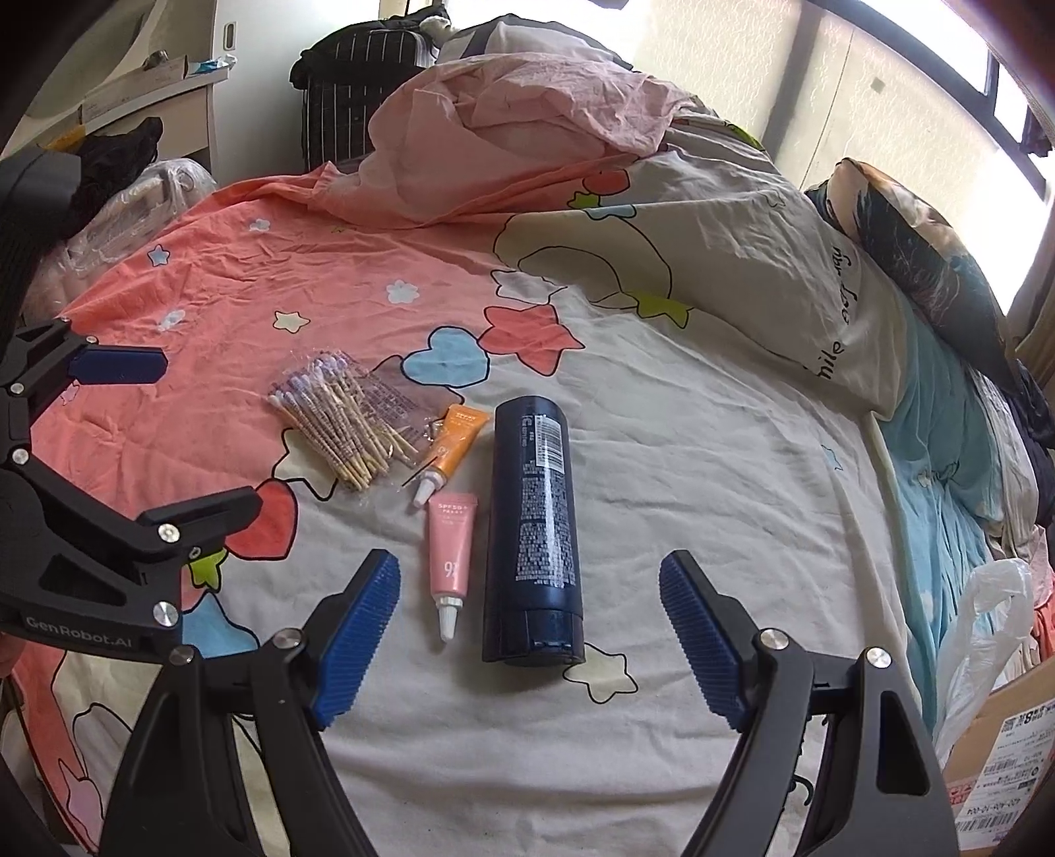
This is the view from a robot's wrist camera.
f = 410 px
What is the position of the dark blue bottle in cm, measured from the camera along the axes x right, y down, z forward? (0.3, 3.3, 16.9)
